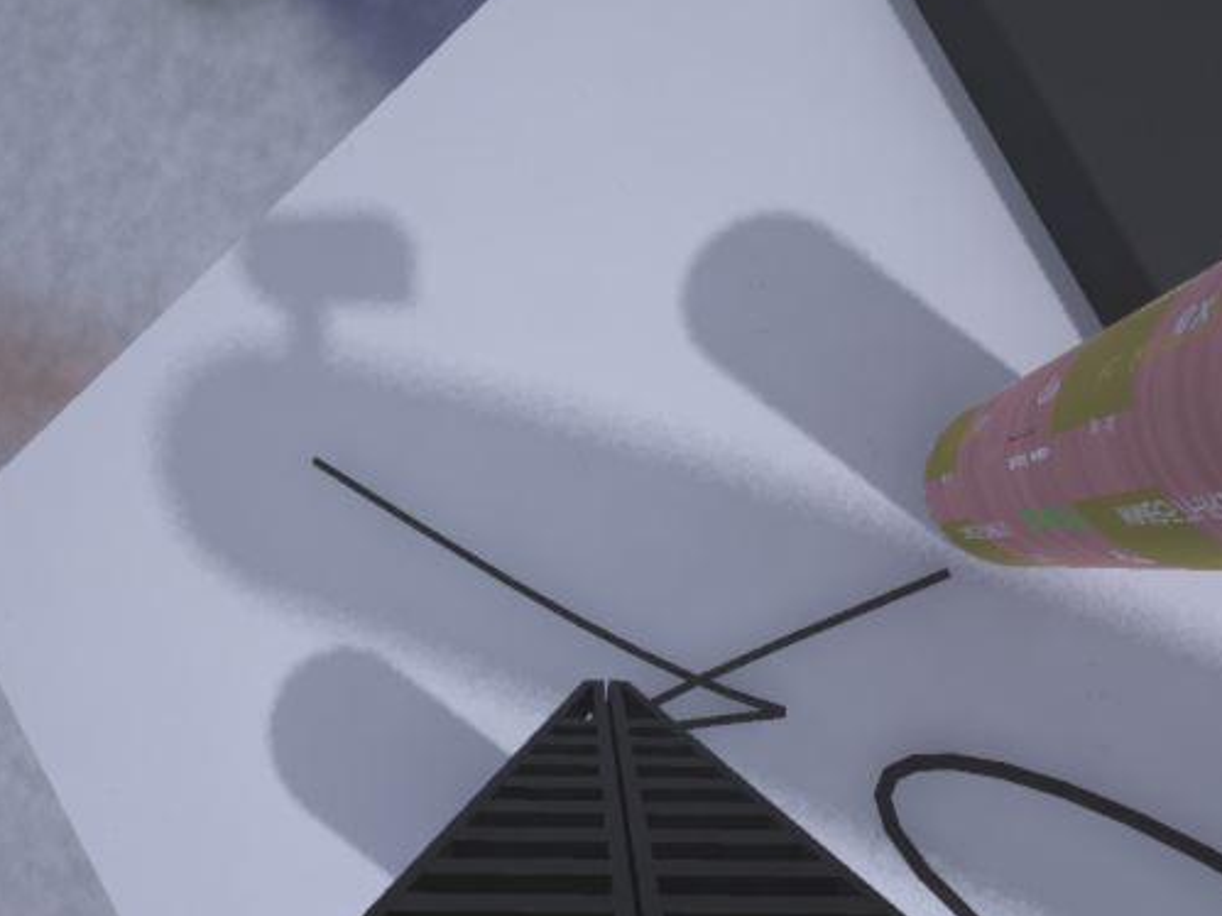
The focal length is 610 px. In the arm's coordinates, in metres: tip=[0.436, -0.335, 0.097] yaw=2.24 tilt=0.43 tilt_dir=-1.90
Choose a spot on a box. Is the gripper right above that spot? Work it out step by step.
Box: at (1154, 101)
Where the gripper would land: (650, 635)
Gap right in the image ≈ 0.136 m
Gap up in the image ≈ 0.153 m
Image right, in the arm's axes = (cos(yaw), sin(yaw)) = (cos(2.24), sin(2.24)) = (-0.620, 0.784)
Image up, in the arm's axes = (-sin(yaw), cos(yaw)) = (-0.784, -0.620)
Move = gap right × image right + gap up × image up = 0.136 × (-0.620, 0.784) + 0.153 × (-0.784, -0.620) = (-0.204, 0.012) m
Goal = tip + move = (0.436, -0.335) + (-0.204, 0.012) = (0.232, -0.323) m
Length of the move = √((-0.204)² + 0.012²) = 0.204 m
Lined up (within 0.02 m)? 0.204 ≥ 0.02, so no
